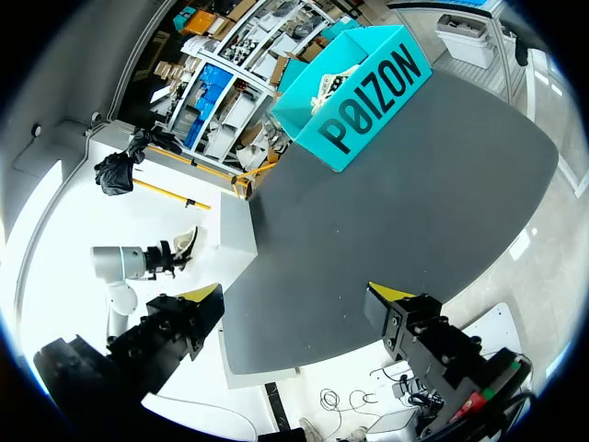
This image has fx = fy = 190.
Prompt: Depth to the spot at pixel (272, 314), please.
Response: 50.5 centimetres

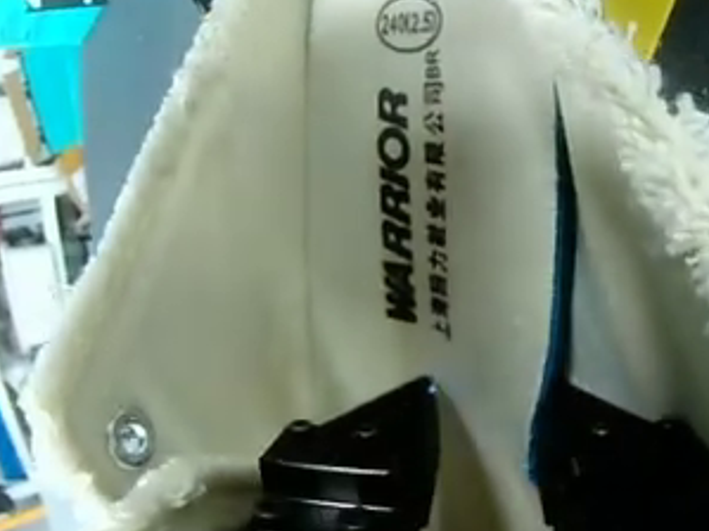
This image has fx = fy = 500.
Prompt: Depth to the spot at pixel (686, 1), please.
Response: 6.6 centimetres

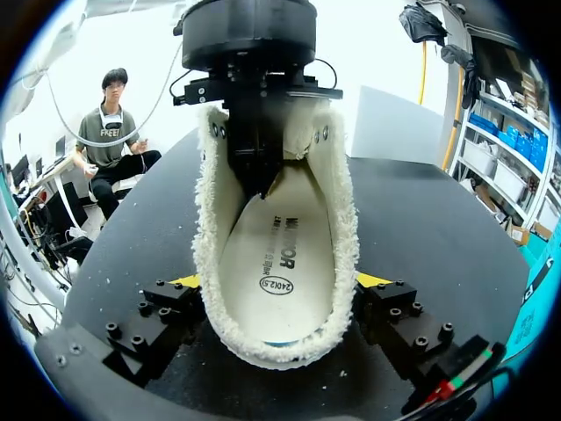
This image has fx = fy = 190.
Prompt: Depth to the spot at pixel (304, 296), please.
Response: 8.7 centimetres

